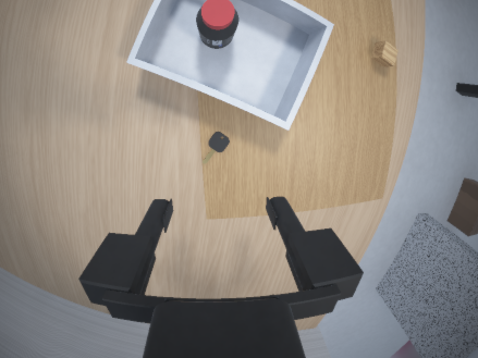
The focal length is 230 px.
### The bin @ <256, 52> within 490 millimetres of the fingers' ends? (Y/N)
Y

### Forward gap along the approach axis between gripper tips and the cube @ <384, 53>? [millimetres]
132 millimetres

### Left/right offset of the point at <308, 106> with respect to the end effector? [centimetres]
right 12.3 centimetres

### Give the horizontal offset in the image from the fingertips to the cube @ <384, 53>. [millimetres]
right 235 millimetres

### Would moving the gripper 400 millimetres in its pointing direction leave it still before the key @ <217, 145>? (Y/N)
N

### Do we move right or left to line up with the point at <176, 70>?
left

